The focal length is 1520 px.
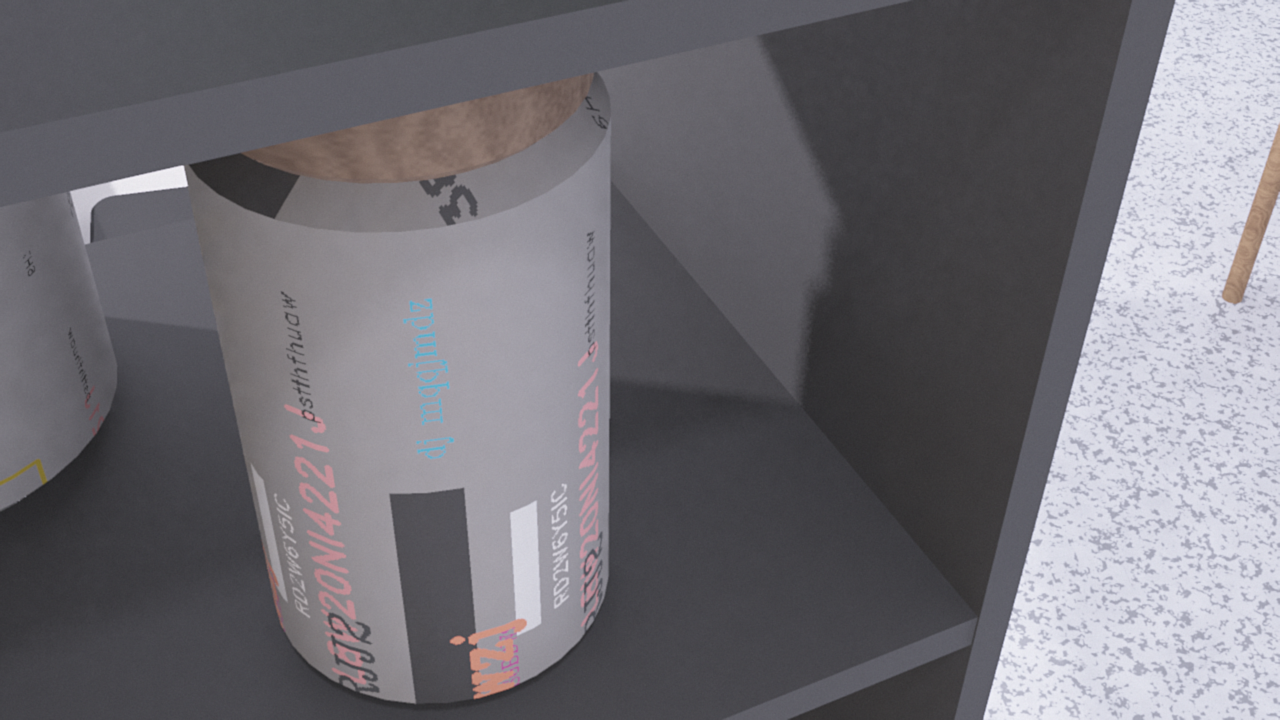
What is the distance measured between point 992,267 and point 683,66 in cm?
11.8

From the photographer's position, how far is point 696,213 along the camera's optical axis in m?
0.374

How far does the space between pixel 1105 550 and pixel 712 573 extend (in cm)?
153.2

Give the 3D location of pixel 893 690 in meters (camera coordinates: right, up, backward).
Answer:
(0.058, -0.076, -0.347)

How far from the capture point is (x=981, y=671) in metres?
0.317

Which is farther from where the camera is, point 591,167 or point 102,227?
point 102,227

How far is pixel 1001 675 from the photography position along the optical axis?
5.258ft

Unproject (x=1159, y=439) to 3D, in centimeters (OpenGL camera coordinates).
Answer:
(64.5, -9.9, -188.6)

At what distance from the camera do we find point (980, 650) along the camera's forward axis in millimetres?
311

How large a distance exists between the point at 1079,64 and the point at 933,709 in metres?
0.158

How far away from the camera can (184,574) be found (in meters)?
0.308

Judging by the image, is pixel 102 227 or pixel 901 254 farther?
pixel 102 227

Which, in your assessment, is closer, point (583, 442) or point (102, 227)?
point (583, 442)

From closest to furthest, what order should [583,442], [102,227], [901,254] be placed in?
[583,442] < [901,254] < [102,227]

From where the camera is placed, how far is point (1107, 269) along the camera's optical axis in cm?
215.5

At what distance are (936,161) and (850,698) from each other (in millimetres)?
153

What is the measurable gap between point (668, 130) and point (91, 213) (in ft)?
1.258

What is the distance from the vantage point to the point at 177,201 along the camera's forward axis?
2.211ft

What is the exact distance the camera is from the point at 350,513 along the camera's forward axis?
24.7cm

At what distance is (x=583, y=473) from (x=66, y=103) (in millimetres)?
125

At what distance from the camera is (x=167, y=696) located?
285mm

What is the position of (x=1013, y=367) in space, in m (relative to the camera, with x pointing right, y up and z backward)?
(0.066, -0.001, -0.268)

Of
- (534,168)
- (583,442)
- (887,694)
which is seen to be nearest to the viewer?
(534,168)
